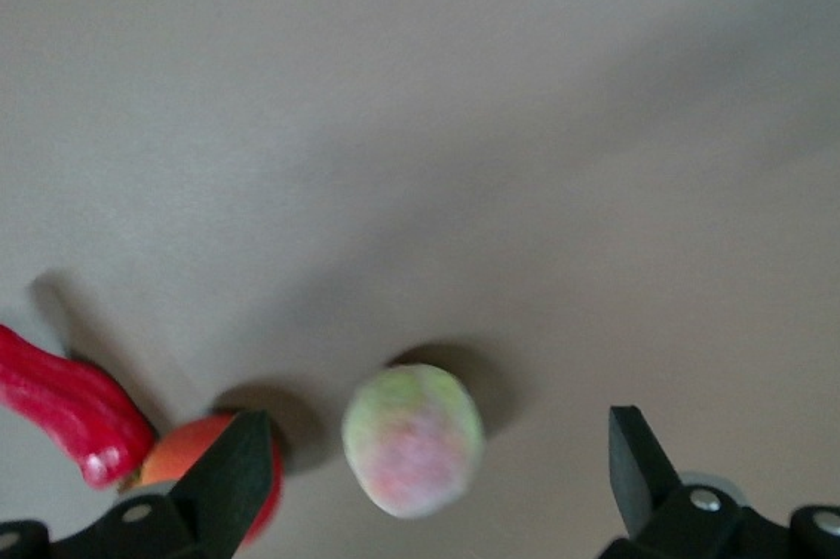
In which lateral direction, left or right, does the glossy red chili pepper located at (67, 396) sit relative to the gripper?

left

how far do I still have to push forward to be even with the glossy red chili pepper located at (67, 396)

approximately 16 centimeters

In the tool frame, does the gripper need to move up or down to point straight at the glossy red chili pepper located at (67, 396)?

down

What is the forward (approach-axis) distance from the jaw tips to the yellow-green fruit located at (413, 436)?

approximately 12 centimeters

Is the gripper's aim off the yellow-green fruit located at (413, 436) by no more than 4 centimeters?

no

